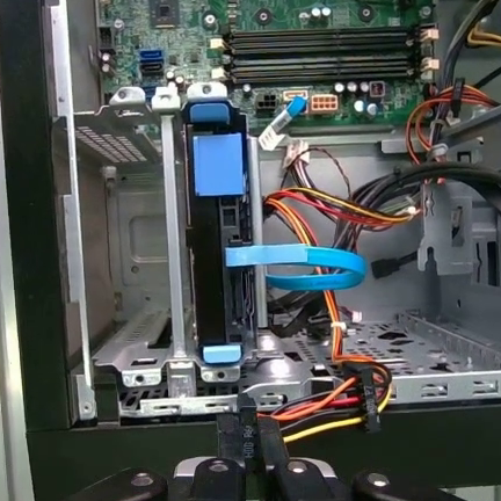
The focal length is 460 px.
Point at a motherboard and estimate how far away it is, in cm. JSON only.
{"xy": [282, 37], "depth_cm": 32.7}
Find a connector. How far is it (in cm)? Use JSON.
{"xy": [320, 102], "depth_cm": 32.5}
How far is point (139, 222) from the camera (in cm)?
35.3
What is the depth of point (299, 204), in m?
0.350
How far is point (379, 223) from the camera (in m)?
0.279
